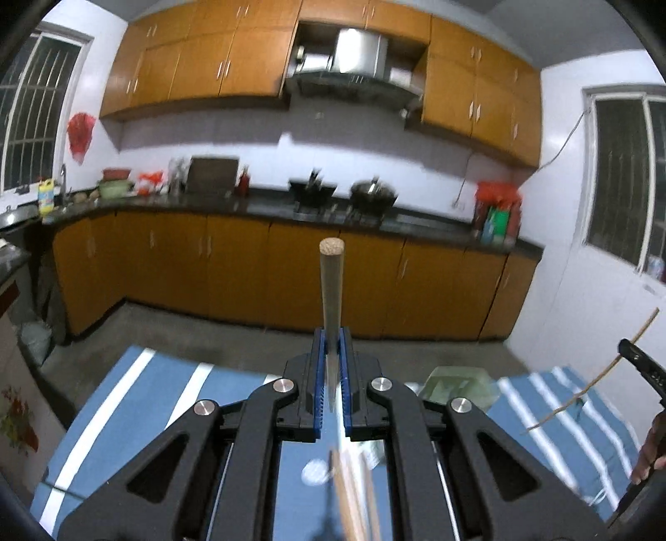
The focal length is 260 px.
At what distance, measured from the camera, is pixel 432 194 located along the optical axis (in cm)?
192.1

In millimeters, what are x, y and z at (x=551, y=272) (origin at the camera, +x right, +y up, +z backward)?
(1629, -17, -1392)

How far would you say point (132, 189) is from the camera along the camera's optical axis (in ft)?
5.342

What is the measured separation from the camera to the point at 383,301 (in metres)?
1.578

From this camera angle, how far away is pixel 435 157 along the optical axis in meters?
1.823

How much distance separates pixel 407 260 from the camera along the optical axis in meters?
1.490

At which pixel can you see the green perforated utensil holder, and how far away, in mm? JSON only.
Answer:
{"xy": [456, 385], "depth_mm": 308}

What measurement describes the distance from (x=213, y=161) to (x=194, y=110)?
0.510m

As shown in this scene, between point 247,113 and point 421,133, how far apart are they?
1.368 meters

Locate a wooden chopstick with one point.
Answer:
(331,287)

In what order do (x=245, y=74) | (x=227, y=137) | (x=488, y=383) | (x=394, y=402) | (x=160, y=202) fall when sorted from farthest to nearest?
(x=227, y=137)
(x=160, y=202)
(x=245, y=74)
(x=488, y=383)
(x=394, y=402)

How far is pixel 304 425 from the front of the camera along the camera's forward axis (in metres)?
0.061

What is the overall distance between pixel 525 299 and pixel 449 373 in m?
1.945

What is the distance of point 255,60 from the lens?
3.895 ft

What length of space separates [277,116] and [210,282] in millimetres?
1303

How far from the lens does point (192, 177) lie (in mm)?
1708

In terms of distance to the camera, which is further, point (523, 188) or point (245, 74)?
point (523, 188)

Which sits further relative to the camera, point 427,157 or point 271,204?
point 427,157

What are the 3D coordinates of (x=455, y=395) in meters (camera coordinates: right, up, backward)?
(0.178, -0.181, -0.308)
